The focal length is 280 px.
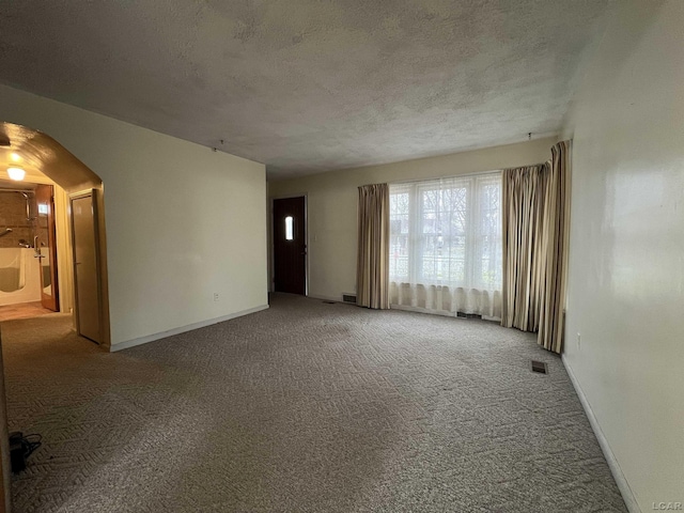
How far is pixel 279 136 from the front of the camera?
3.63 m

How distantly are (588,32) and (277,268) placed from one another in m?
6.04

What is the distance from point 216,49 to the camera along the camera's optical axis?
1.97 metres

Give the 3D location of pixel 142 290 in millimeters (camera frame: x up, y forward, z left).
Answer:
(-403, 3404, 2388)

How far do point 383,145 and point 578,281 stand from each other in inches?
112

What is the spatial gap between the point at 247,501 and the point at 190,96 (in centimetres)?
307

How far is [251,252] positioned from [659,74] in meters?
4.70

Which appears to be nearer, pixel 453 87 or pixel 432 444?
pixel 432 444

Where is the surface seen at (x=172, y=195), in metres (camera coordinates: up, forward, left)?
(0.79, 3.67, 2.19)

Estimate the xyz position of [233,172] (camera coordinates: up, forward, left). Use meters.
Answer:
(1.33, 4.49, 1.71)

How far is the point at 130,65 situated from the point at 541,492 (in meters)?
3.72

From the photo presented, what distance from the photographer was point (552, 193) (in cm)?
308

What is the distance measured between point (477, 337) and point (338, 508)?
288 cm

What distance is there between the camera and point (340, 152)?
4.37 meters

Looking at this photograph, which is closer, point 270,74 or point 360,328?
point 270,74

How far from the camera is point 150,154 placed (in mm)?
3424

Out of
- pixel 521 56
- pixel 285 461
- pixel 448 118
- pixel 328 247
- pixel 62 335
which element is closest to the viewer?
pixel 285 461

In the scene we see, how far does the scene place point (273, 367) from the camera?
2787mm

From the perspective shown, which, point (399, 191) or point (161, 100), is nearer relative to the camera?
point (161, 100)

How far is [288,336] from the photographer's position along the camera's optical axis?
3.68m

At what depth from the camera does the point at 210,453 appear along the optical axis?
5.43ft

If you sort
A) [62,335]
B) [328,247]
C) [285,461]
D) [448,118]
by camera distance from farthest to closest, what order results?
[328,247] > [62,335] > [448,118] > [285,461]

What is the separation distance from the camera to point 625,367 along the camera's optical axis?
4.58 feet
